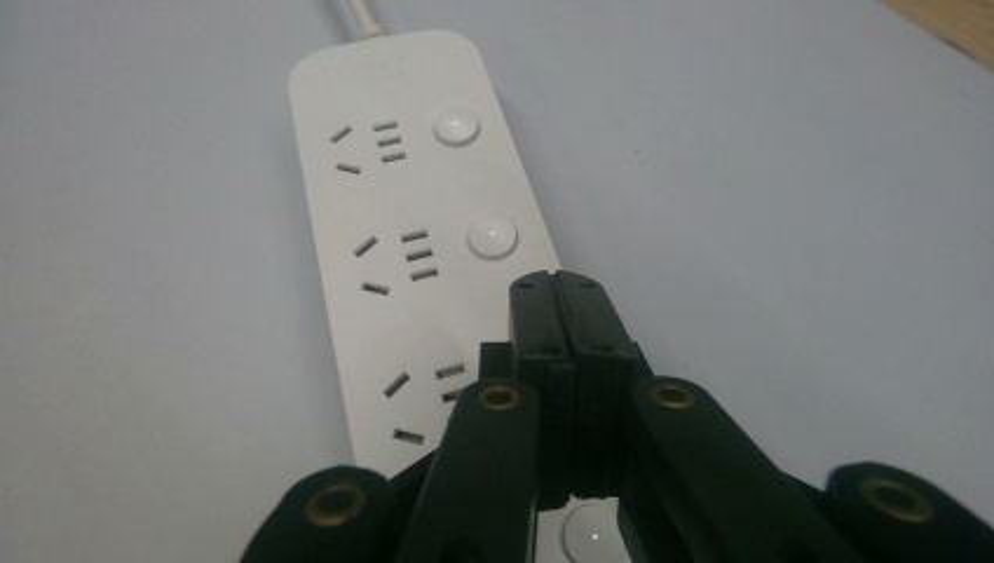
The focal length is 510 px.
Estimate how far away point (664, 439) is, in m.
0.062
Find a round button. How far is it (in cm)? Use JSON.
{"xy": [458, 123], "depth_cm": 16.4}
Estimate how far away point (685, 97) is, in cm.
21.7
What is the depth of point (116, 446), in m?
0.151
